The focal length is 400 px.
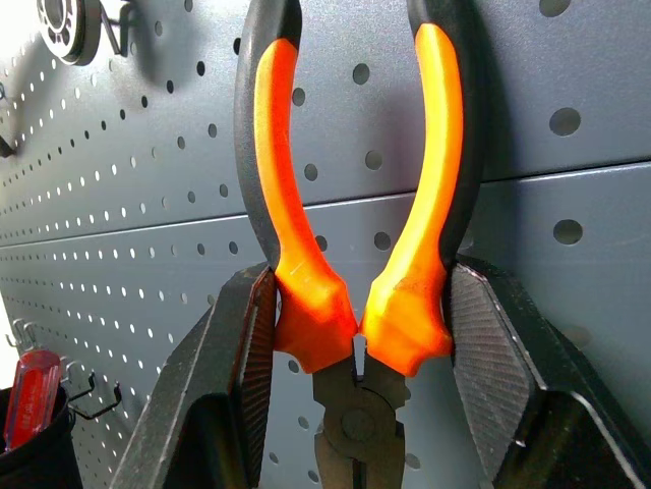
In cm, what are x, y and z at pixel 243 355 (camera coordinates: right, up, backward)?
(-1.2, -1.9, -6.6)

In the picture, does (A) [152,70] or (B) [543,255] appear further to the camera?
(A) [152,70]

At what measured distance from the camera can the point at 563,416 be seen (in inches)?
2.26

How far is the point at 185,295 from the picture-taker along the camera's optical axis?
0.213m

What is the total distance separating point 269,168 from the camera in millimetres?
83

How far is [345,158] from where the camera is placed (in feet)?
0.436

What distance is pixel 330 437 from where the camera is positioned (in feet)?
0.305

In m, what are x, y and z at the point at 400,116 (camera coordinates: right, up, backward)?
(0.024, 0.037, -0.117)

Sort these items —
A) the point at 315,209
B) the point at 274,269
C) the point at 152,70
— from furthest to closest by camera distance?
the point at 152,70 > the point at 315,209 > the point at 274,269

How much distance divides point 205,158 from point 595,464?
16.6 centimetres

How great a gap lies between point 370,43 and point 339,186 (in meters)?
0.045

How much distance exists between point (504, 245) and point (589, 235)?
1.9 centimetres

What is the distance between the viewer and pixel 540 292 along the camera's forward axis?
0.105 metres

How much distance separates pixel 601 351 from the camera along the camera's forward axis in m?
0.100

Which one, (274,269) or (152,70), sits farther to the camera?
(152,70)

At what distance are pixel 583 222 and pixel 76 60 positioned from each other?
0.220m

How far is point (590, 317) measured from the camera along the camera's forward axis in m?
0.100

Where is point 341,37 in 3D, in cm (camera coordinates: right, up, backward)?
(0.7, 6.3, -12.3)

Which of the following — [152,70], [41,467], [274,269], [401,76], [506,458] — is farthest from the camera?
[41,467]

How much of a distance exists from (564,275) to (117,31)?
219 millimetres

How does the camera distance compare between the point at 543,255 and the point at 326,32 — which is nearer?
the point at 543,255

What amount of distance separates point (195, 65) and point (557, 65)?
13.7cm

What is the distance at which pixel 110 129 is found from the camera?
226mm
